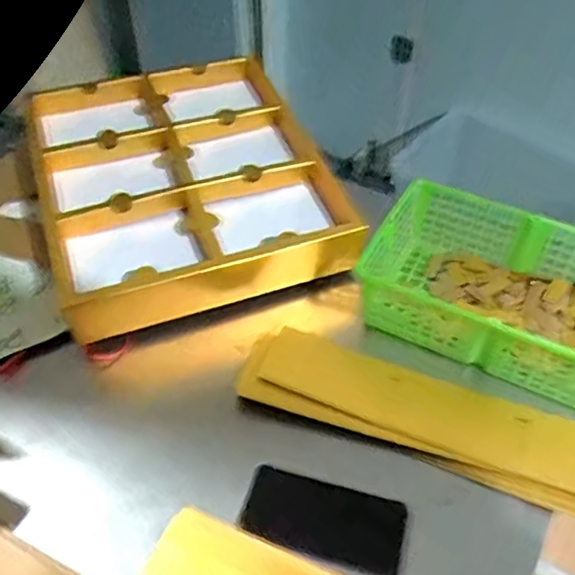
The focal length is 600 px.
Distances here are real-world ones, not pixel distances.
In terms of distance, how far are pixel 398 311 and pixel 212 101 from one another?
0.518 metres

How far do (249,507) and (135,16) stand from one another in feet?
6.438

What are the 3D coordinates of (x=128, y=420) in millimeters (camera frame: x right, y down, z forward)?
(-188, 157, 710)

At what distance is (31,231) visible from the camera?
2.839ft

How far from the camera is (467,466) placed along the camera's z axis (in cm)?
62.5

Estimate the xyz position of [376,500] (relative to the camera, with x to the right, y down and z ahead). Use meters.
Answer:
(0.090, 0.216, 0.606)

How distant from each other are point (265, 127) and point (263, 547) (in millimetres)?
586

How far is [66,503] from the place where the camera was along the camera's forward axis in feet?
2.023

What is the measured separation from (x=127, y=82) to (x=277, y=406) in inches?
22.71

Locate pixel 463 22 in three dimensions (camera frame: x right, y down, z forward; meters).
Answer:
(0.377, -0.568, 1.283)

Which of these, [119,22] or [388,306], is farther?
[119,22]

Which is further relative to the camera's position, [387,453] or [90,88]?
[90,88]

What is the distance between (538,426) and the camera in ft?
2.140

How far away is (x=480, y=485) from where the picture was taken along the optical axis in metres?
0.615

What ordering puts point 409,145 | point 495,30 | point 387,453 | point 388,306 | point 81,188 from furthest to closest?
1. point 409,145
2. point 495,30
3. point 81,188
4. point 388,306
5. point 387,453

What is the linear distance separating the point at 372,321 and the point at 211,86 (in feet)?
1.654

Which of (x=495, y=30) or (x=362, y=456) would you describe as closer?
(x=362, y=456)

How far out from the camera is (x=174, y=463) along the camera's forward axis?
67.3cm

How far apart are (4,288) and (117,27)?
166.2 cm

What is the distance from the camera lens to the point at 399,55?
1.717 m

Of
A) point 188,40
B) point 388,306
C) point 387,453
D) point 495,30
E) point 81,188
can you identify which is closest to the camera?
point 387,453

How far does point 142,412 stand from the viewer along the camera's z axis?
2.358 feet

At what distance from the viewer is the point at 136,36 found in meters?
2.184
